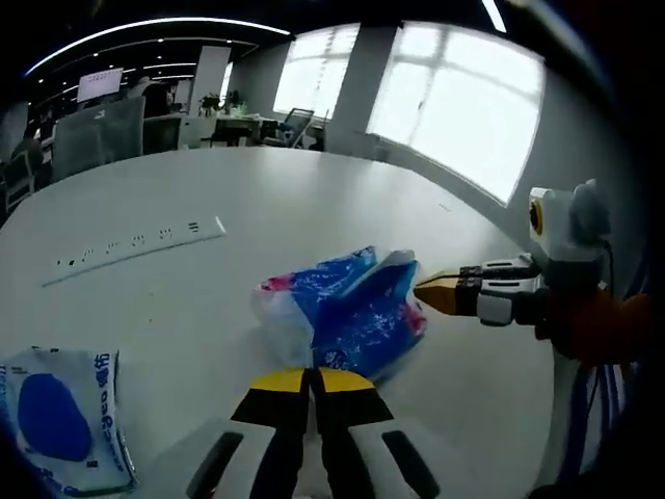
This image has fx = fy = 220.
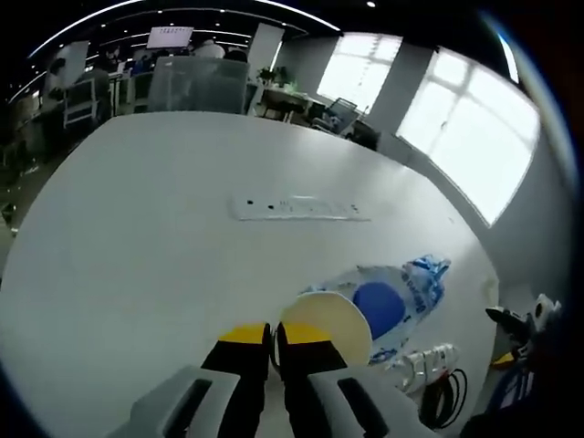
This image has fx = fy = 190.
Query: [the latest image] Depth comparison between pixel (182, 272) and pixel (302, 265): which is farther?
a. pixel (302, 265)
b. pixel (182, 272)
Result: a
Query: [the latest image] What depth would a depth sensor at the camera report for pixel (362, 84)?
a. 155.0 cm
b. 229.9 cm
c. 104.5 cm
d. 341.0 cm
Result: b
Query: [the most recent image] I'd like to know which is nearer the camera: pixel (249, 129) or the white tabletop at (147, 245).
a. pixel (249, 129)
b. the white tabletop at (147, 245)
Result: b
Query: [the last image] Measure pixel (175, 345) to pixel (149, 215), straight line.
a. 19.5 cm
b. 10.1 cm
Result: a
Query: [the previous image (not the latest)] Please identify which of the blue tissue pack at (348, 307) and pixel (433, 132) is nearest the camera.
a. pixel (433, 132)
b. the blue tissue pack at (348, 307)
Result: b
